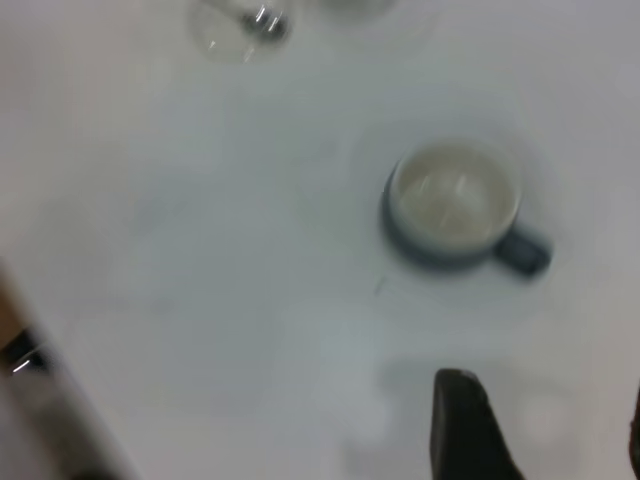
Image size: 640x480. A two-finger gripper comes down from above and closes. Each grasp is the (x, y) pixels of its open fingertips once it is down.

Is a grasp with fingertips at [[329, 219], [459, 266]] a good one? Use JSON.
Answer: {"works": false, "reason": "finger_hits_object"}

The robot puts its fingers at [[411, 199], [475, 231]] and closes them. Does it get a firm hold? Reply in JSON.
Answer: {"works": false, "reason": "too_narrow"}

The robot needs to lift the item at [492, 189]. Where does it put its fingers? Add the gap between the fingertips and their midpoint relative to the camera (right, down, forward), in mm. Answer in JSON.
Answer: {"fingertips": [[383, 180], [512, 234]], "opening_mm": 90, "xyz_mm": [86, -25, 398]}

